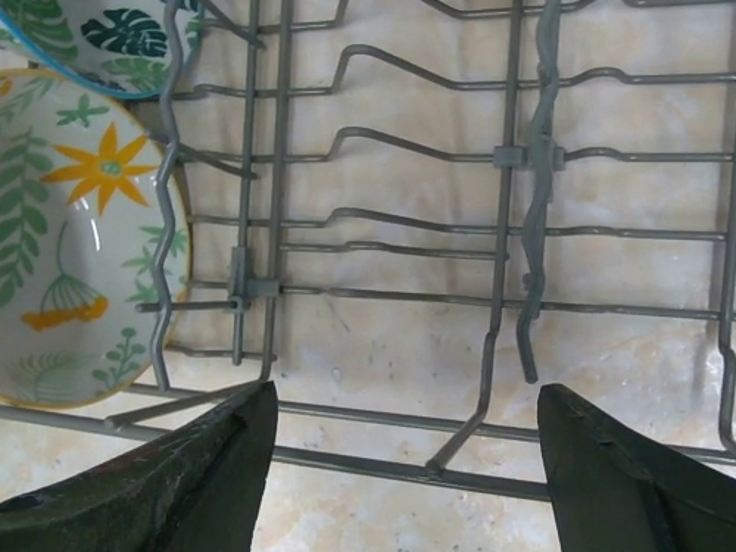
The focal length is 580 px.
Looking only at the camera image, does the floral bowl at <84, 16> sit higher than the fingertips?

Yes.

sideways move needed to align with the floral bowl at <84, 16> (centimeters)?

Probably 14.2 centimeters to the left.

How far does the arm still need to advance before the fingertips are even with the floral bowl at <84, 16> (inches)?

That'd be 7.0 inches.

